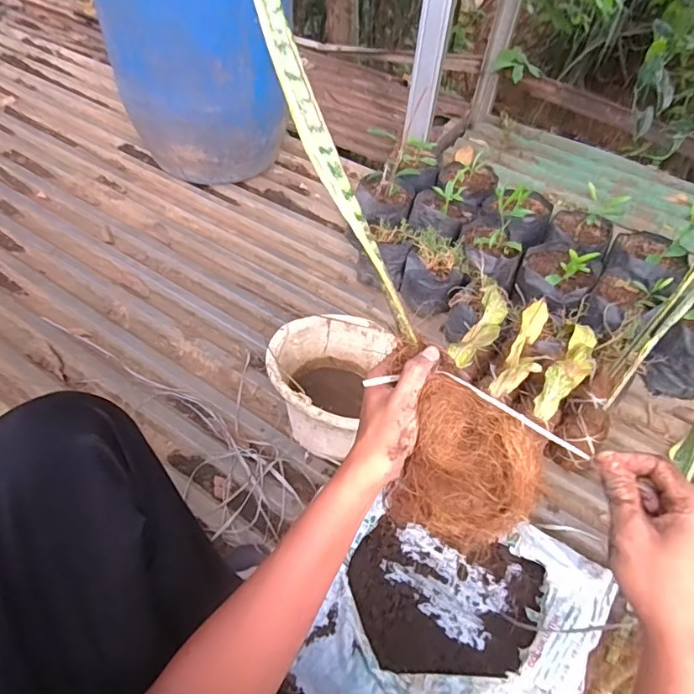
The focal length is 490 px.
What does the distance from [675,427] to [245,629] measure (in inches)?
36.23

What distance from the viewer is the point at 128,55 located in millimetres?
1154

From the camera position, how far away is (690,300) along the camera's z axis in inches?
28.20

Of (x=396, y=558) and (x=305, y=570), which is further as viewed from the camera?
(x=396, y=558)

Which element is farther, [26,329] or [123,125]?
[123,125]

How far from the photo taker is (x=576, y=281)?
3.355 feet

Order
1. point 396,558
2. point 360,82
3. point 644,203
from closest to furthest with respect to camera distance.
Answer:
1. point 396,558
2. point 644,203
3. point 360,82

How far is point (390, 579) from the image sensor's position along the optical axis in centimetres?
72.8

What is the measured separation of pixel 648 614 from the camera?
0.320 m

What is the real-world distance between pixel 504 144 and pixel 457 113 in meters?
0.234

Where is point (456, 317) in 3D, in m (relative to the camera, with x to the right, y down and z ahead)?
(0.224, -0.061, 1.006)

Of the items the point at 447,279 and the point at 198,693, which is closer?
the point at 198,693

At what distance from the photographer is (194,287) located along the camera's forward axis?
1129 mm

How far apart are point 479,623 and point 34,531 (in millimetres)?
606

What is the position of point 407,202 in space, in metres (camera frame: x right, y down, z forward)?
(0.145, -0.349, 1.187)

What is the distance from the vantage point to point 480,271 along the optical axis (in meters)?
1.038

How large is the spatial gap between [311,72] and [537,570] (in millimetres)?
1764

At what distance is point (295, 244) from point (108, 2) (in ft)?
2.155

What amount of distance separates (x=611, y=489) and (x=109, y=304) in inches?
40.28

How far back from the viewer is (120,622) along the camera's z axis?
0.375m

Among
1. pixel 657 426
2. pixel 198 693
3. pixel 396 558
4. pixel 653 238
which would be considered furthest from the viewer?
pixel 653 238

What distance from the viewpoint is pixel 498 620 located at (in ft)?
2.318

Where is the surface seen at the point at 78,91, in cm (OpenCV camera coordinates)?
(-91.8, -87.4, 168.3)
